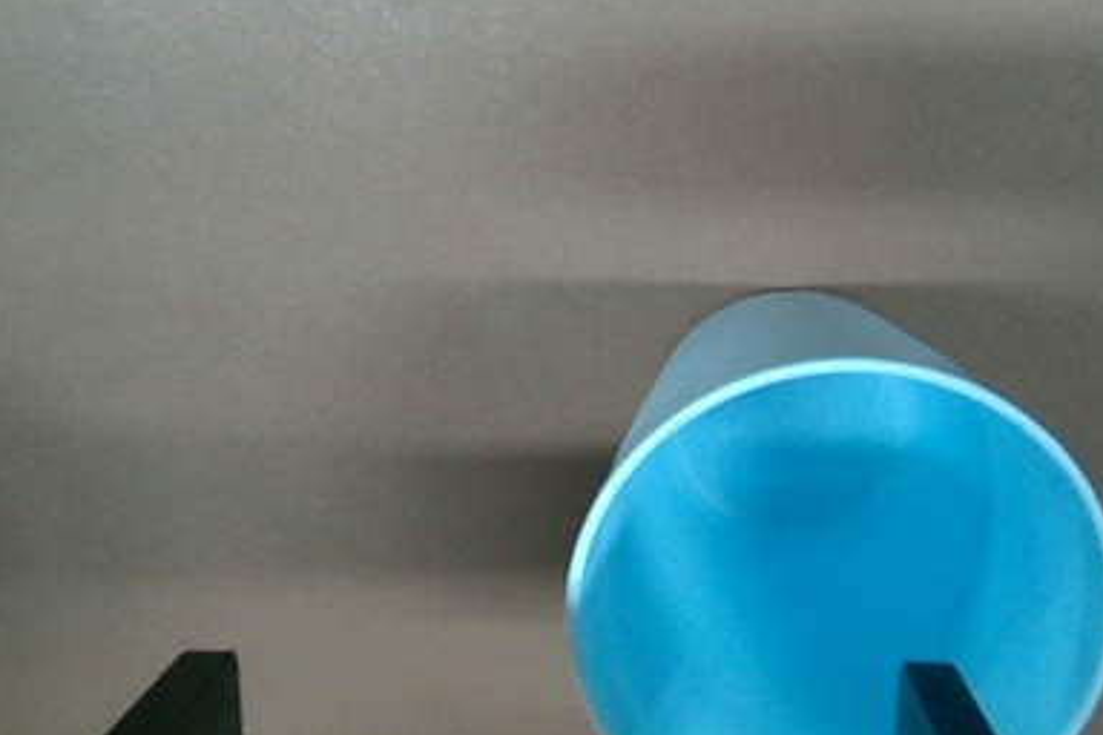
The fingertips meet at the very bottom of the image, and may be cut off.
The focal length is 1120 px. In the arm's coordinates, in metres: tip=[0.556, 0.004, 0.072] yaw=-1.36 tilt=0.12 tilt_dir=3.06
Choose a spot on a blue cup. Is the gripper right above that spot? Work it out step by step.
Blue cup: pixel (825, 509)
Spot straight below the gripper: (606, 513)
Error right in the picture: about 0.046 m
Error up in the picture: about 0.001 m
Picture right, in the arm's axes = (cos(yaw), sin(yaw)) = (cos(-1.36), sin(-1.36)) = (0.209, -0.978)
Picture up, in the arm's axes = (-sin(yaw), cos(yaw)) = (0.978, 0.209)
Move = error right * picture right + error up * picture up = 0.046 * (0.209, -0.978) + 0.001 * (0.978, 0.209) = (0.011, -0.045) m
Target = tip + move = (0.556, 0.004) + (0.011, -0.045) = (0.567, -0.041) m
Distance to move = sqrt(0.011^2 + (-0.045)^2) = 0.046 m
Lined up (within 0.02 m)? 0.046 >= 0.02, so no
